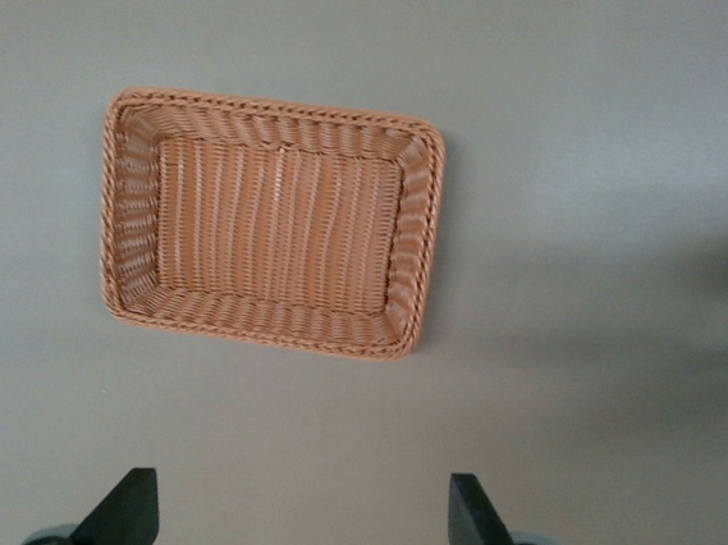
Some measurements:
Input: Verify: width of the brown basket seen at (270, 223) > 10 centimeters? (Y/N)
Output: Y
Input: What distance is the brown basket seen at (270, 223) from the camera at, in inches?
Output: Approximately 22.2 inches
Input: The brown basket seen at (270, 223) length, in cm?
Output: Approximately 34.6 centimeters
